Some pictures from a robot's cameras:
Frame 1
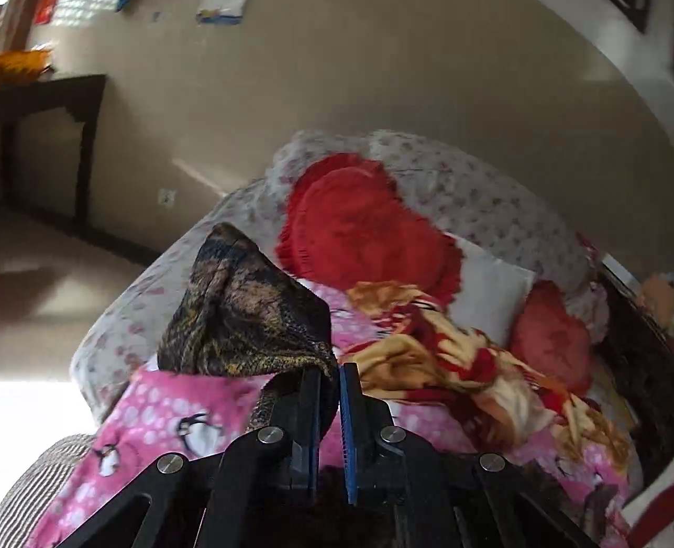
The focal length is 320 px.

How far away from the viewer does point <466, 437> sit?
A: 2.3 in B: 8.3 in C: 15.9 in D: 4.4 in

C

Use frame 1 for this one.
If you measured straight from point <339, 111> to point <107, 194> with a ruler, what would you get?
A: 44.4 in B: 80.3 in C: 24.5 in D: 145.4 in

A

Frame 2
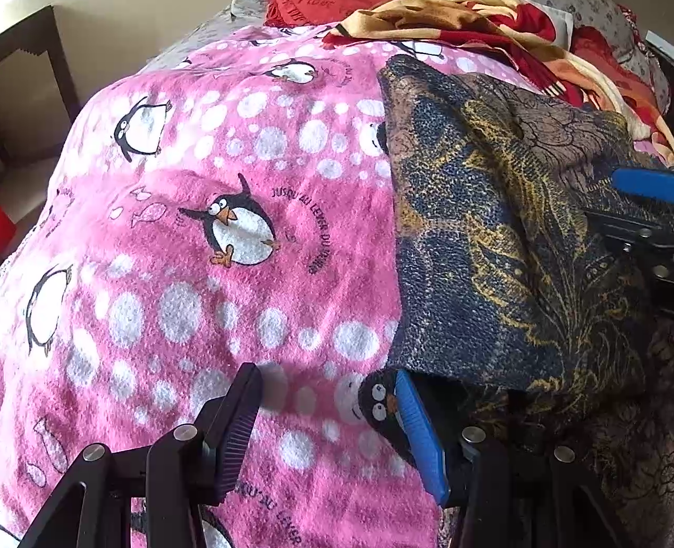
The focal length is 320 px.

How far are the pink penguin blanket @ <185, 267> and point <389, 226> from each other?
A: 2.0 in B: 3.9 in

B

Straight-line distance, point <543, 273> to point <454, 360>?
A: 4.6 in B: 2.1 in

B

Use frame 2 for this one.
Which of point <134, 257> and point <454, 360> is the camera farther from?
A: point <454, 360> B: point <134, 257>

B

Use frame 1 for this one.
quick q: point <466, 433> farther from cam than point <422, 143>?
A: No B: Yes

A

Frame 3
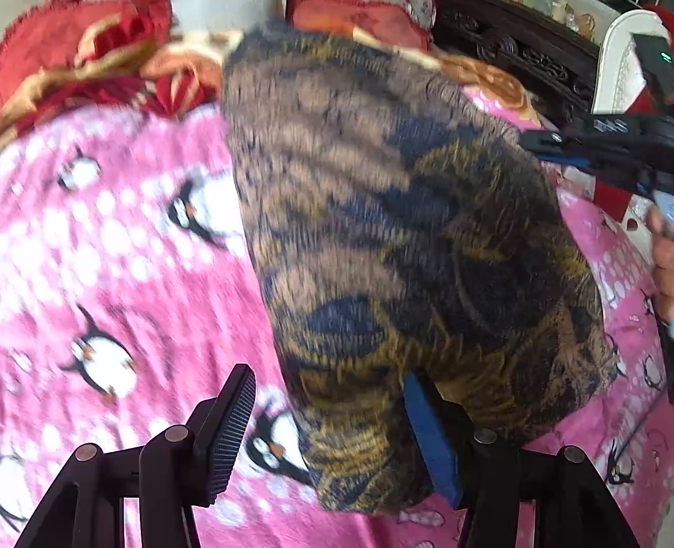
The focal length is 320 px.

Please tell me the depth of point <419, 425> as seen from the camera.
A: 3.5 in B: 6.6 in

A

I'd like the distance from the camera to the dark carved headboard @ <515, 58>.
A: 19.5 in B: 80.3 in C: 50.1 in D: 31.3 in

D

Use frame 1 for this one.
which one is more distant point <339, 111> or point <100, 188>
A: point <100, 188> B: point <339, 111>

A

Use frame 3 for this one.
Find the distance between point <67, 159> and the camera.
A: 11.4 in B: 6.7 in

B

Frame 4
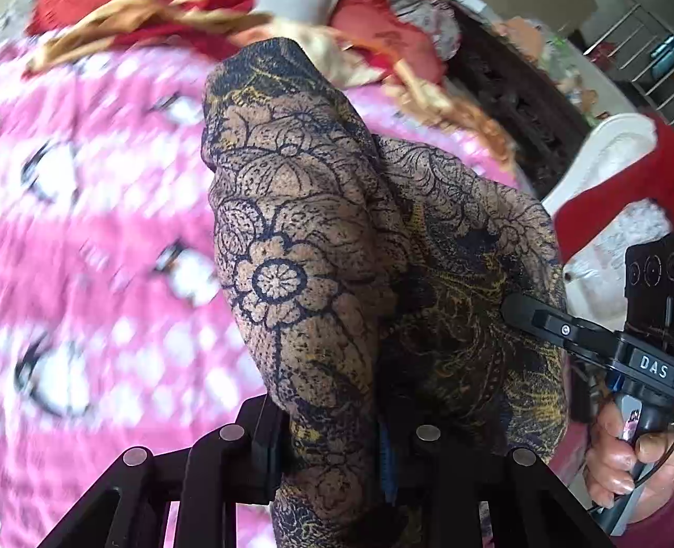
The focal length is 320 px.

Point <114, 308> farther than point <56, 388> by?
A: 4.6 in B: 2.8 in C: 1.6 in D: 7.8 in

C

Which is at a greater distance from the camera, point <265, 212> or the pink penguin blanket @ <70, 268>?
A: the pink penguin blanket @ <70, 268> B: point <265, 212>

A

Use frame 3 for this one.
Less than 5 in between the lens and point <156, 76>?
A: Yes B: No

B

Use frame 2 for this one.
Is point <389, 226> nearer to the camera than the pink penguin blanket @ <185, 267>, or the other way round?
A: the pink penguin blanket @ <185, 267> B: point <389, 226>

A

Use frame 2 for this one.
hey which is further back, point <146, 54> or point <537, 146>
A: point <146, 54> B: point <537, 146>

A

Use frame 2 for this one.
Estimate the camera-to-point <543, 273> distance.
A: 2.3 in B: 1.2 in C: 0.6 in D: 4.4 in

D

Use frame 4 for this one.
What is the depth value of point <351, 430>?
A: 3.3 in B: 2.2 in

A

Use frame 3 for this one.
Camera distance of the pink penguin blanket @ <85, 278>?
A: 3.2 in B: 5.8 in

B

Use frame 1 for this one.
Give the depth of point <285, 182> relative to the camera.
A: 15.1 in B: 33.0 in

B

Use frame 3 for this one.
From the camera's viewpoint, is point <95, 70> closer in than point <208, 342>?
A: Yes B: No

B

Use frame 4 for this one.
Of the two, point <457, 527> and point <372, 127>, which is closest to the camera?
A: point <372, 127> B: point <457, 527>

B

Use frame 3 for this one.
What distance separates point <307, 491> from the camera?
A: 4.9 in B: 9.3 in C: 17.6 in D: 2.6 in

A

